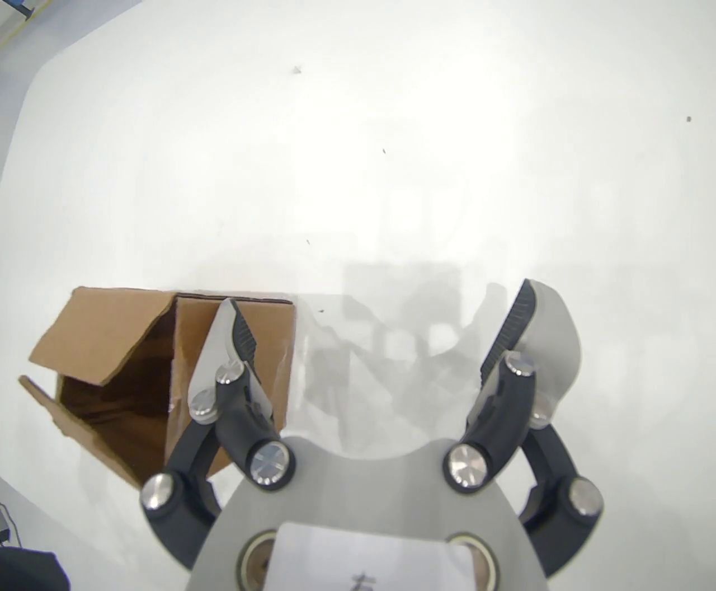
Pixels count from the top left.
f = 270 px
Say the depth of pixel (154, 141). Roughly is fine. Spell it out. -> twenty-four centimetres
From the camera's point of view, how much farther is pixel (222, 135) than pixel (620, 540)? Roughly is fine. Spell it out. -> ten centimetres
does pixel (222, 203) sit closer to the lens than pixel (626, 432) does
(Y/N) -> N
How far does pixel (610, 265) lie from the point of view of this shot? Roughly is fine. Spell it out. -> thirteen centimetres
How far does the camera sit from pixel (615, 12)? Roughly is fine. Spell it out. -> fourteen centimetres
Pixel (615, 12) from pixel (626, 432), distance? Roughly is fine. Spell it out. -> twenty-four centimetres
